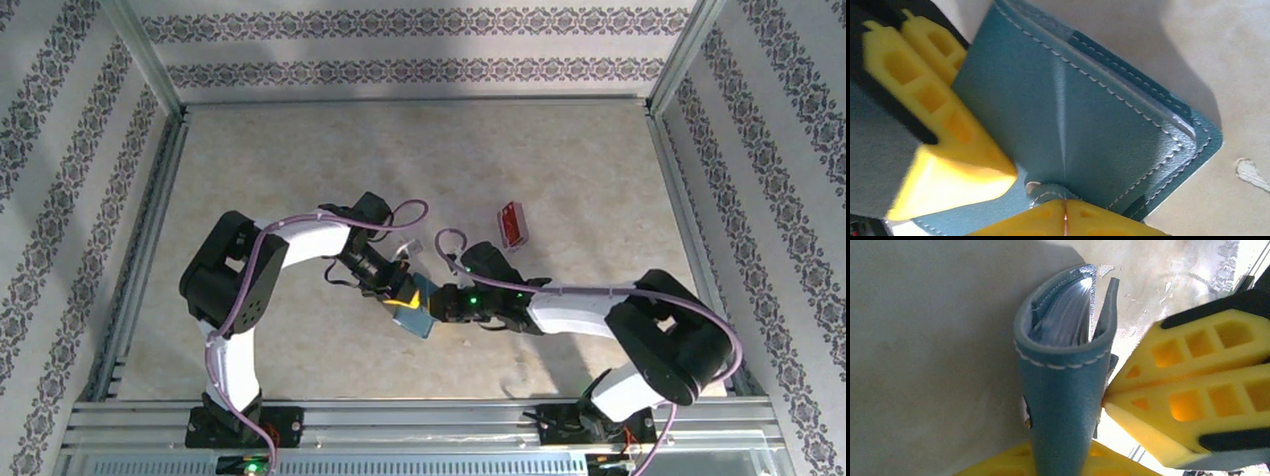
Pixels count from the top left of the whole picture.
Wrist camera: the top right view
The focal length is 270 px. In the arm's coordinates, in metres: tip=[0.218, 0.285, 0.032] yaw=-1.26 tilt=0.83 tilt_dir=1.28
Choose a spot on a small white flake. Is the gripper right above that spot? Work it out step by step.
Small white flake: pixel (1253, 175)
Going straight down, the gripper lands at: (1103, 196)
Gap right in the image ~ 0.051 m
Gap up in the image ~ 0.017 m
Image right, in the arm's axes = (cos(yaw), sin(yaw)) = (cos(-1.26), sin(-1.26)) = (0.306, -0.952)
Image up, in the arm's axes = (-sin(yaw), cos(yaw)) = (0.952, 0.306)
Move = gap right * image right + gap up * image up = 0.051 * (0.306, -0.952) + 0.017 * (0.952, 0.306) = (0.032, -0.043) m
Target = tip + move = (0.218, 0.285) + (0.032, -0.043) = (0.250, 0.242) m
Length of the move = sqrt(0.032**2 + (-0.043)**2) = 0.054 m
Lined up (within 0.02 m)? 0.054 >= 0.02, so no
